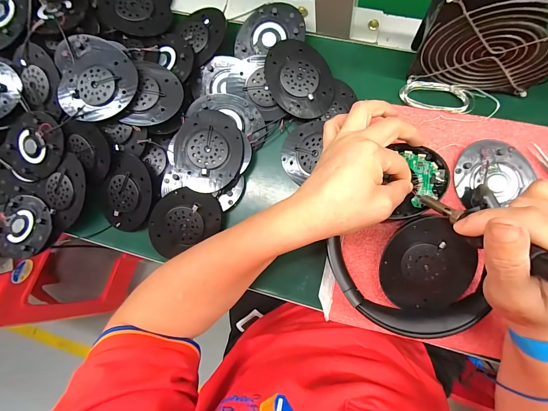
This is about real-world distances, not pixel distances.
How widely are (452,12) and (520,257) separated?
190mm

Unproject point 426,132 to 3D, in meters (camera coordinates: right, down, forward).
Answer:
(0.161, -0.077, 0.290)

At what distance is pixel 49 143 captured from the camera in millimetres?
332

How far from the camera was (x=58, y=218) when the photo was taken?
339 mm

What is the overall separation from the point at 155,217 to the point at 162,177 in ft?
0.145

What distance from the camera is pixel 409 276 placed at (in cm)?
25.3

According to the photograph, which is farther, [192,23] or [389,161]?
[192,23]

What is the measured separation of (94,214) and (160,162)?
9.6cm

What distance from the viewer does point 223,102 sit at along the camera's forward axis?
1.055ft

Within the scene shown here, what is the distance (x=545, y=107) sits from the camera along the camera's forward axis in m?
0.278

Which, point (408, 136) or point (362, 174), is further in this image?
point (408, 136)

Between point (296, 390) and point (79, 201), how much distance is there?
11.66 inches

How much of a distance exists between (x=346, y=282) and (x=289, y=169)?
0.131m

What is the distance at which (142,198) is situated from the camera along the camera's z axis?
0.322m

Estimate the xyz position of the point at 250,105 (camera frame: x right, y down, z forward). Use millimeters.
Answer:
(-25, -112, 318)

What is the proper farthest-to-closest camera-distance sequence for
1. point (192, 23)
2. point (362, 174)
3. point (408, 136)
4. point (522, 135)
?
point (192, 23)
point (522, 135)
point (408, 136)
point (362, 174)

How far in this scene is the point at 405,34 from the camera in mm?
310

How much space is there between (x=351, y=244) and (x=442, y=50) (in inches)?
7.83

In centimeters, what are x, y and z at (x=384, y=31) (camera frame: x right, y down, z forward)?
(12.7, -19.9, 31.5)

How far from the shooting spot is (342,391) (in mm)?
264

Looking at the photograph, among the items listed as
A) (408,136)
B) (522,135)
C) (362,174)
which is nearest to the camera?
(362,174)

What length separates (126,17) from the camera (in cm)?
33.6

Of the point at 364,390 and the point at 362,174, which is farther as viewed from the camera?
the point at 364,390
